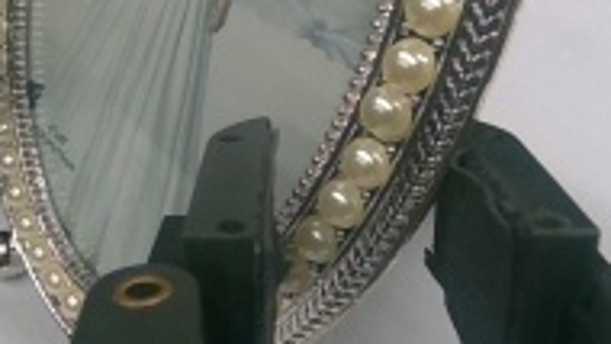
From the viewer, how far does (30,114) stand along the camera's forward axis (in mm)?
162

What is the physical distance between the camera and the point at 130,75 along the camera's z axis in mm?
139

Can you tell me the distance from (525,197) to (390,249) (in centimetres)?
1.8

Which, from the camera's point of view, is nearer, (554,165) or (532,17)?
(554,165)

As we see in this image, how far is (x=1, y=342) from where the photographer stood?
0.550 feet

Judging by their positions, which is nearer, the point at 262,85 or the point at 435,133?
the point at 435,133

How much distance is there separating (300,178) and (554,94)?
0.605ft

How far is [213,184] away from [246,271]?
1.4cm

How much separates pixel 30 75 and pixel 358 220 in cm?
10.6

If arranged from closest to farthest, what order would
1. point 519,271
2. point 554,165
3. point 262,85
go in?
point 519,271
point 262,85
point 554,165

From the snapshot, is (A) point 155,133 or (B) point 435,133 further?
(A) point 155,133

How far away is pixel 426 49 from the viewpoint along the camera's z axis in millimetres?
91

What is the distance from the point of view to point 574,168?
22.6 cm

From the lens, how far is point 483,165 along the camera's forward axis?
85mm

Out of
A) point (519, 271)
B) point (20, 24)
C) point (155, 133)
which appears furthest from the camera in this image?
point (20, 24)

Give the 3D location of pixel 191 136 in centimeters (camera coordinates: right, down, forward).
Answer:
(-1.9, -0.6, 11.8)

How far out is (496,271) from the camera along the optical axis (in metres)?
0.077

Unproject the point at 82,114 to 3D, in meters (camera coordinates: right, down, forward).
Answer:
(-0.049, -0.013, 0.151)

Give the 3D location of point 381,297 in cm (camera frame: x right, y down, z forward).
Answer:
(2.0, 3.3, 18.7)

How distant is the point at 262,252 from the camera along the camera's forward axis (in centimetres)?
7.1

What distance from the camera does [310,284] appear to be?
9.3cm

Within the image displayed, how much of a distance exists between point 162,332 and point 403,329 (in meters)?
0.127

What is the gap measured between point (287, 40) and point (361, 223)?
0.039 m
